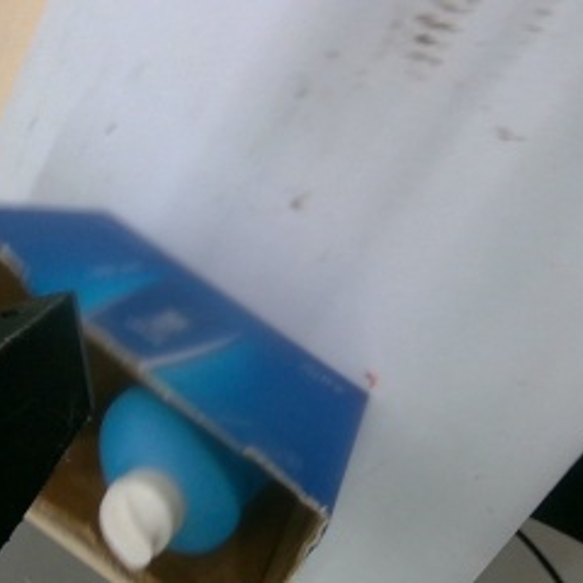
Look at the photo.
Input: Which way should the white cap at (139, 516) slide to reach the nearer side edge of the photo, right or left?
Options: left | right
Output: left
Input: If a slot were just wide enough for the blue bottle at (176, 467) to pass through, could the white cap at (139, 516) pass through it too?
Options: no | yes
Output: yes
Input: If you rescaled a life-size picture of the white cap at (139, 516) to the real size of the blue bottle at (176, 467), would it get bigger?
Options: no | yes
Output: yes
